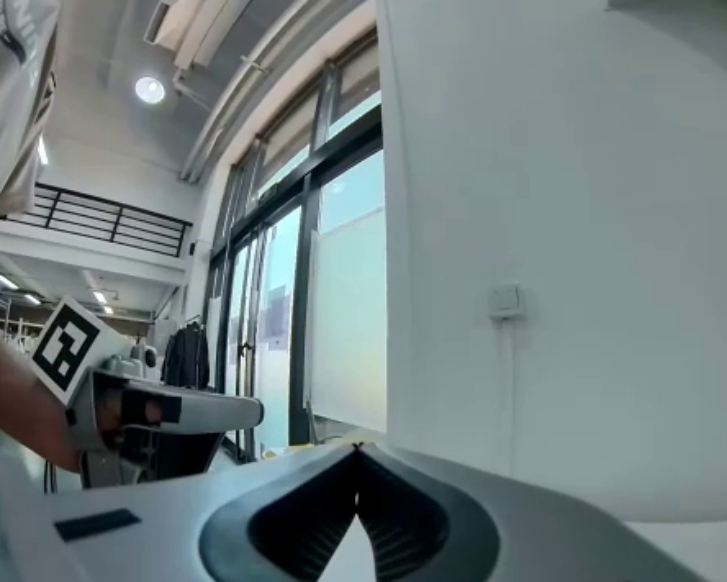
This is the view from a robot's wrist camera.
What's nearer the camera in this picture, point (451, 174) or point (246, 254)?
Answer:
Point (451, 174) is closer to the camera.
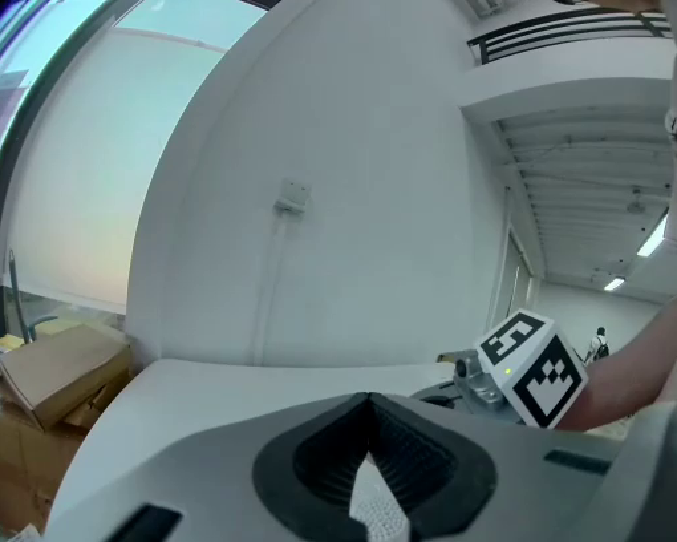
What's nearer the camera in this picture, point (534, 355) or point (430, 271)?
Answer:
Point (534, 355) is closer to the camera.
